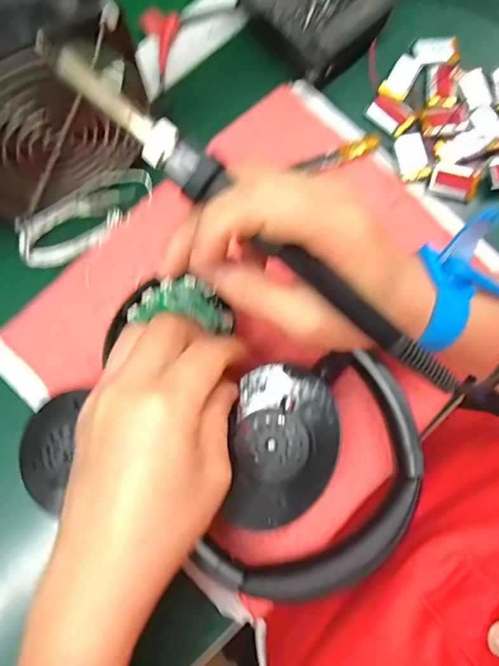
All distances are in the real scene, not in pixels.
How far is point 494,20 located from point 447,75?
96 mm

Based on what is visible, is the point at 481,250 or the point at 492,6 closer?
the point at 481,250

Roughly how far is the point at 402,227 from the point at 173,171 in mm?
181

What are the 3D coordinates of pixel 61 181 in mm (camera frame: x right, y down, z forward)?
(-121, -97, 301)

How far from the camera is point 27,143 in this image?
257mm

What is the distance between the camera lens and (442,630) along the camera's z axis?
0.205m

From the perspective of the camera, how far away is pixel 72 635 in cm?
17.8

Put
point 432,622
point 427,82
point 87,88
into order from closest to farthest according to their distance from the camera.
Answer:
point 87,88
point 432,622
point 427,82

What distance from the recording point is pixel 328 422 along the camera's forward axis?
0.263 meters

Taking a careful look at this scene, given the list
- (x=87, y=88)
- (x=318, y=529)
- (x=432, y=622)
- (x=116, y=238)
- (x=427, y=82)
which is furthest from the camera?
(x=427, y=82)

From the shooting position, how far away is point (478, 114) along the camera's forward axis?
1.077 feet

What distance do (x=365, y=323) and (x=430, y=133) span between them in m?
0.207

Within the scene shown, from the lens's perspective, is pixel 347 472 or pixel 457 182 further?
pixel 457 182

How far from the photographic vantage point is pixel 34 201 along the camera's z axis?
0.297 meters

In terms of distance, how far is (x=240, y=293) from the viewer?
204mm

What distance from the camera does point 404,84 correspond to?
338 millimetres

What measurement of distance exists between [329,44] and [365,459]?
272 mm

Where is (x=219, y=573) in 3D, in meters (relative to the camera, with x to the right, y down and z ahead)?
(-0.016, 0.128, 0.250)

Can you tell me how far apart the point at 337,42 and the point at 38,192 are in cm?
22.1

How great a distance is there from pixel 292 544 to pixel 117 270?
199 millimetres

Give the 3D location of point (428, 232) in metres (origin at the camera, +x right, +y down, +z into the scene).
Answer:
(0.118, -0.066, 0.309)

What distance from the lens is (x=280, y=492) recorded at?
9.95 inches

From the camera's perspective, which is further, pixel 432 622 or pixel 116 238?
pixel 116 238
